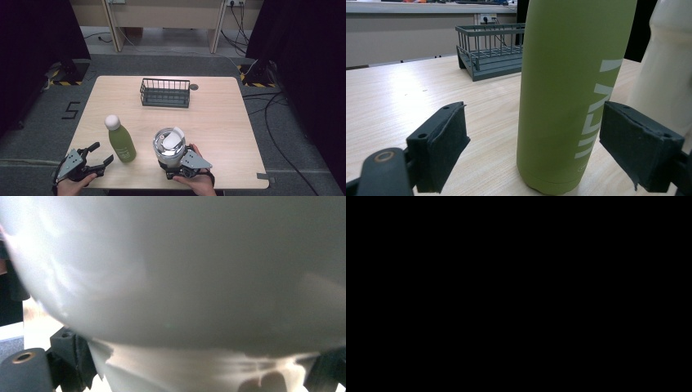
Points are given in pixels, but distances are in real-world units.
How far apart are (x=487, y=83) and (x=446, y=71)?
122 millimetres

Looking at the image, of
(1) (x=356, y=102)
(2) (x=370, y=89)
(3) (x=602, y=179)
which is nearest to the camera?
(3) (x=602, y=179)

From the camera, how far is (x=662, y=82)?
0.206 meters

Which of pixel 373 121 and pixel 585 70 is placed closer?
pixel 585 70

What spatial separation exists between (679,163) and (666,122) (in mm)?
206

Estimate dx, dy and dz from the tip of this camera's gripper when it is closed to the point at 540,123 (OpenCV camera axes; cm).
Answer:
(0.6, 1.1, 1.3)

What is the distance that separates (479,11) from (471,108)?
155.7cm

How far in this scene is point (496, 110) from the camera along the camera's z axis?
0.290 meters

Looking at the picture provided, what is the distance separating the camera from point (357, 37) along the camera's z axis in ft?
4.040

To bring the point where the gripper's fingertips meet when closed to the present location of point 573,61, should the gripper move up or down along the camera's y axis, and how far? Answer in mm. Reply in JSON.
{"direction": "up", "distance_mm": 28}

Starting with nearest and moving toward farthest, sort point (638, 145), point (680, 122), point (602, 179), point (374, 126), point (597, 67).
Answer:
point (638, 145) → point (597, 67) → point (602, 179) → point (680, 122) → point (374, 126)

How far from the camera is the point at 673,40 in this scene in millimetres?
188

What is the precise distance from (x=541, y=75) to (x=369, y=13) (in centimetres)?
161.0

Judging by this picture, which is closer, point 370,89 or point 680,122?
point 680,122

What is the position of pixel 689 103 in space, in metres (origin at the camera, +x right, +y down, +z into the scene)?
(0.198, 0.007, 0.205)

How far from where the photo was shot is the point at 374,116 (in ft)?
0.853

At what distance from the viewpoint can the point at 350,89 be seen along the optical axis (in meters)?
0.330

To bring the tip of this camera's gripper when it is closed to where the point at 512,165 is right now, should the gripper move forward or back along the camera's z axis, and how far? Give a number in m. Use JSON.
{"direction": "forward", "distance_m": 0.080}

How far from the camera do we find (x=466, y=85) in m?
0.369

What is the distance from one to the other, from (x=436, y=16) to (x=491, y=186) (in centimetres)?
161.9

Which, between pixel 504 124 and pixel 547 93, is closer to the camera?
pixel 547 93

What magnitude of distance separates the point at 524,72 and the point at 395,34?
5.303ft

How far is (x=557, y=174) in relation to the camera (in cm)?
14.4

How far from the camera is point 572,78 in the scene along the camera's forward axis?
0.341 feet

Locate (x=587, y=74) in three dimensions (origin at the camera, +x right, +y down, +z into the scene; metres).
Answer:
(0.040, -0.014, 0.103)

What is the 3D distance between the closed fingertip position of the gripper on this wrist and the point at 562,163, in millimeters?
55

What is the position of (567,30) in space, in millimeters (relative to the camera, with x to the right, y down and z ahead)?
(26, -36, 95)
